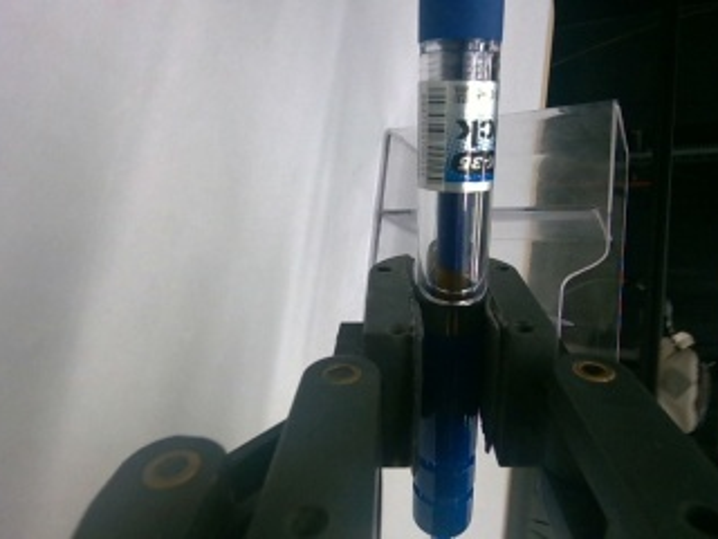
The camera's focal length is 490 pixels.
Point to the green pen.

I don't see the green pen anywhere in the frame.

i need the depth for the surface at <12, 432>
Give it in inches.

4.4 inches

